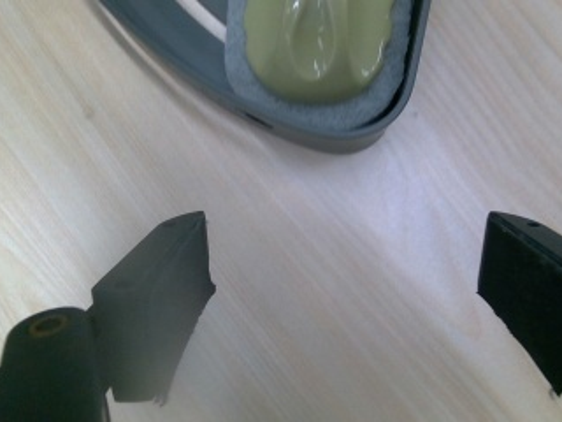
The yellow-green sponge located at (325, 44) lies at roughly 14.3 cm from the camera.
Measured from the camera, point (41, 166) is 19.9 cm away.
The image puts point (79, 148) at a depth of 19.7 cm.
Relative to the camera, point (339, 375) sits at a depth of 18.7 cm.
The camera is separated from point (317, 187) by 18.8 cm.
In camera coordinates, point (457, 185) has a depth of 18.2 cm.
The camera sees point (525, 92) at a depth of 17.9 cm.
